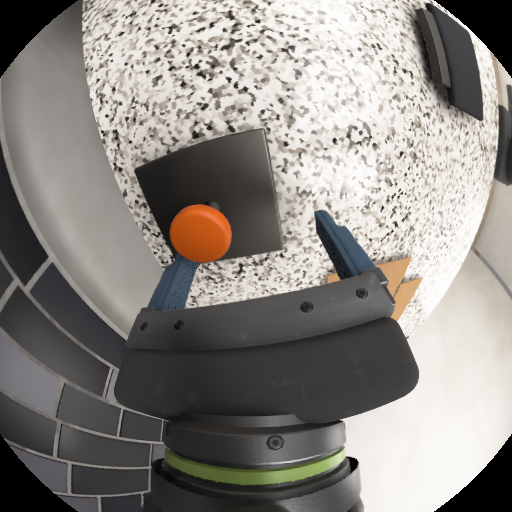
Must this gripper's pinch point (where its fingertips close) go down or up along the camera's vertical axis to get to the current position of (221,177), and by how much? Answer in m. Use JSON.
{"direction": "up", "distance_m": 0.047}

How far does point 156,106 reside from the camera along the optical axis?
0.105 metres

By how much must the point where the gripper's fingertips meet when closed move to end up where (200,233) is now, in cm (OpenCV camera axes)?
(-3.4, 0.2, -3.4)

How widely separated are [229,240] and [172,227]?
4.0cm

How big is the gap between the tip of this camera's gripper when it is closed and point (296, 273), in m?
0.097

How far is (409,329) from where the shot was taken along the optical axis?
0.397 meters

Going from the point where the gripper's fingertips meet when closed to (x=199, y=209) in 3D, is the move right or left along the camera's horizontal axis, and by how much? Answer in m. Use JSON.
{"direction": "left", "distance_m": 0.033}

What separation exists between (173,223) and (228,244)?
0.040m

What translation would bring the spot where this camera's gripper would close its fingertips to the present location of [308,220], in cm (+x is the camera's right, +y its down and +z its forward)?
(5.5, -1.8, 2.7)

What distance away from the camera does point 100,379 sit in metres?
0.218

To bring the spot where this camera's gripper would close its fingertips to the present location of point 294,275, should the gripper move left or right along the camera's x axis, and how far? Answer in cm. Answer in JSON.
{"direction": "right", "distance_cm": 5.0}

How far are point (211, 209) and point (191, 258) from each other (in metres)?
0.040

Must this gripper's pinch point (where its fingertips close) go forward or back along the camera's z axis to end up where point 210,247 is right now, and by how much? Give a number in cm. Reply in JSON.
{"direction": "back", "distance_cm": 2.7}

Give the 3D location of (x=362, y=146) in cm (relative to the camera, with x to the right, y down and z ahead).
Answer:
(9.7, -10.0, 13.2)

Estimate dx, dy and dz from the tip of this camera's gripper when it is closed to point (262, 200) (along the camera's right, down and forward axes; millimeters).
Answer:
(8, -31, 4)

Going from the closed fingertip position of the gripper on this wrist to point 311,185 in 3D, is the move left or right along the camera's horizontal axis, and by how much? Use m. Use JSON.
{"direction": "right", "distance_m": 0.053}

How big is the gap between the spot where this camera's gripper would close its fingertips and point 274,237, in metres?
0.035

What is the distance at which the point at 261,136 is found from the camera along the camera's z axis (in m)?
0.123

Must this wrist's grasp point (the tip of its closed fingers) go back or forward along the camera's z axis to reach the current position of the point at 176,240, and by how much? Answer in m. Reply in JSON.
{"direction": "back", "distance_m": 0.032}

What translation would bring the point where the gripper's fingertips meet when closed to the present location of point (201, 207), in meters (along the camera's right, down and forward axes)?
(-0.032, -0.014, -0.040)
